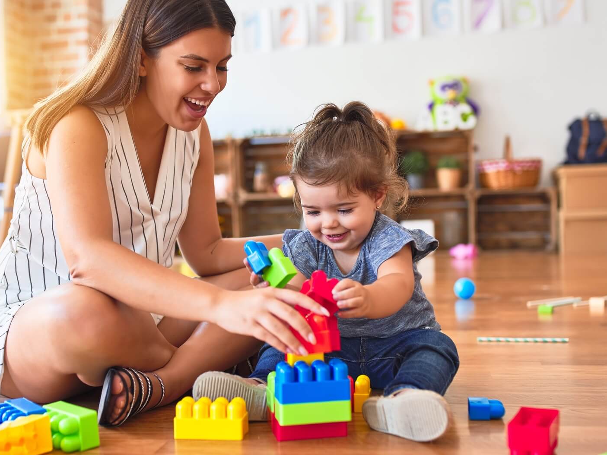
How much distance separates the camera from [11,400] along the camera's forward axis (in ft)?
3.46

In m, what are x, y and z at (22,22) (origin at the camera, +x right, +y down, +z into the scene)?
(-1.93, -1.41, 5.04)

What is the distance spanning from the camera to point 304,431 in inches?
40.2

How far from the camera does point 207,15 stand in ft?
3.78

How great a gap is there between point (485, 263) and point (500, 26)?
71.9 inches

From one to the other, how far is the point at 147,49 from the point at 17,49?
14.0 feet

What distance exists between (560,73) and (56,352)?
450cm

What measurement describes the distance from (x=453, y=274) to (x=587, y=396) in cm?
213

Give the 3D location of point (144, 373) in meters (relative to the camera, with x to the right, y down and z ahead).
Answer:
(-0.25, 0.23, 1.15)

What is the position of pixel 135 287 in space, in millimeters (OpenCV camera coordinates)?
(-230, 83, 1009)

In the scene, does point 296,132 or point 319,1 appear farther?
point 319,1

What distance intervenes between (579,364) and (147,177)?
905 millimetres

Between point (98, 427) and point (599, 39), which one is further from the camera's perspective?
point (599, 39)

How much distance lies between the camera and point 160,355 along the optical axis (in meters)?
1.20

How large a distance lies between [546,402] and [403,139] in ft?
13.0

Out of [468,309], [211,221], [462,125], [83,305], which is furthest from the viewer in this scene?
[462,125]

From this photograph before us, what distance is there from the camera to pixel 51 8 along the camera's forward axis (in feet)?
16.7

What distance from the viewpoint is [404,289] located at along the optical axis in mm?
1145

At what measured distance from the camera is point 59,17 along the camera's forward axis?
16.7 ft

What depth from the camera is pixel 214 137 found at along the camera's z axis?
5.18 meters

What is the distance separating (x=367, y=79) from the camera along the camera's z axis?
16.6 feet

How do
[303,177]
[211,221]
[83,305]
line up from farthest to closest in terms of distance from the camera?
[211,221] → [303,177] → [83,305]

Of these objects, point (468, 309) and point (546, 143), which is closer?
point (468, 309)
